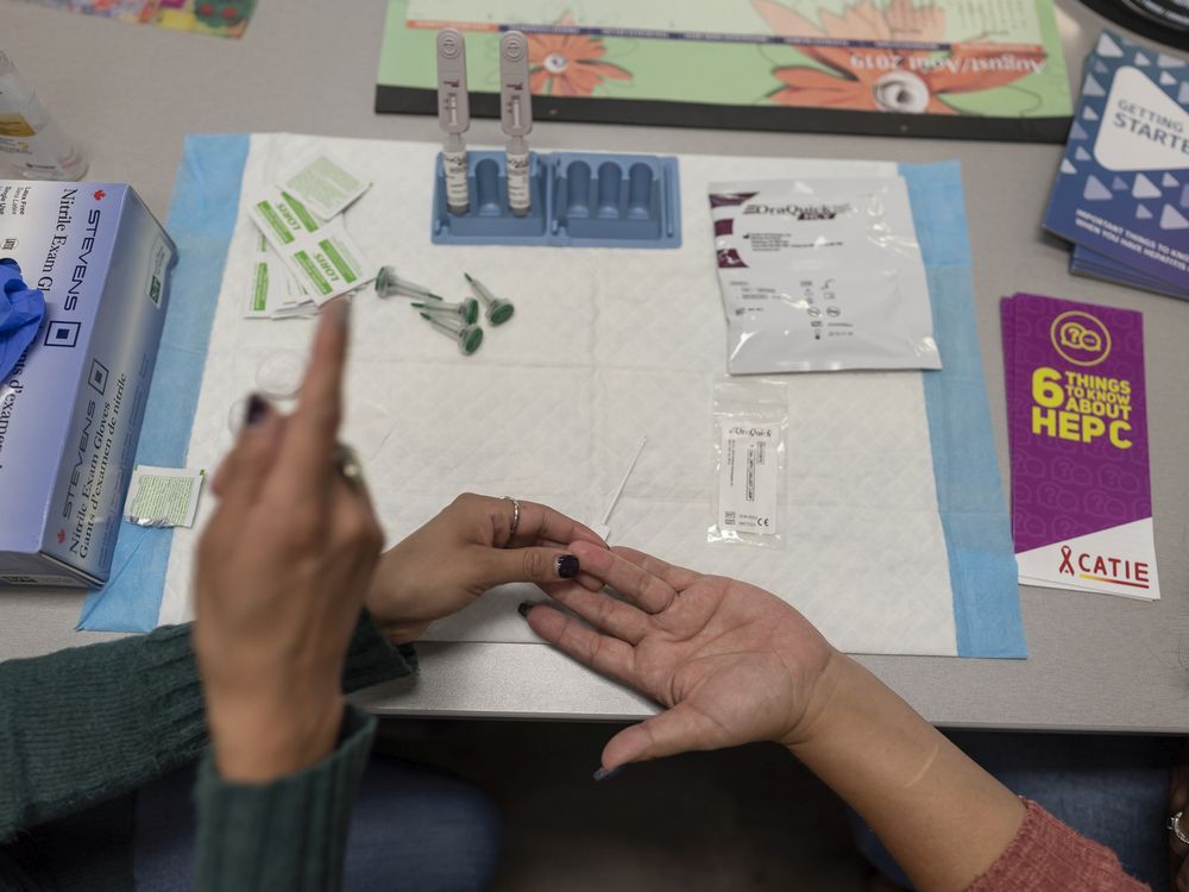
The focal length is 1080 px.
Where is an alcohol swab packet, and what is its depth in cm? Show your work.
Location: (312, 246)
Edge pixels: (257, 199), (358, 287)
Apparent span = sqrt((358 - 257)**2 + (287 - 199)**2) = 134 px
True span ~ 9.4 cm
Depth = focal length * true span / apparent span = 1080 * 9.4 / 134 = 75.8 cm
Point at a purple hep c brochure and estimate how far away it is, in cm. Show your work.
Location: (1079, 446)
Edge pixels: (1062, 301), (1095, 591)
Apparent span = sqrt((1095 - 1062)**2 + (591 - 301)**2) = 292 px
True span ~ 19.7 cm
Depth = focal length * true span / apparent span = 1080 * 19.7 / 292 = 72.9 cm
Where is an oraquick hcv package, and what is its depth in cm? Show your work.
Location: (822, 275)
Edge pixels: (712, 218), (941, 358)
Apparent span = sqrt((941 - 712)**2 + (358 - 218)**2) = 268 px
True span ~ 18.9 cm
Depth = focal length * true span / apparent span = 1080 * 18.9 / 268 = 76.2 cm
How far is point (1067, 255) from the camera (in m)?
0.79
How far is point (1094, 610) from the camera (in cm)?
68.5
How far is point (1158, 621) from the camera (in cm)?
68.2
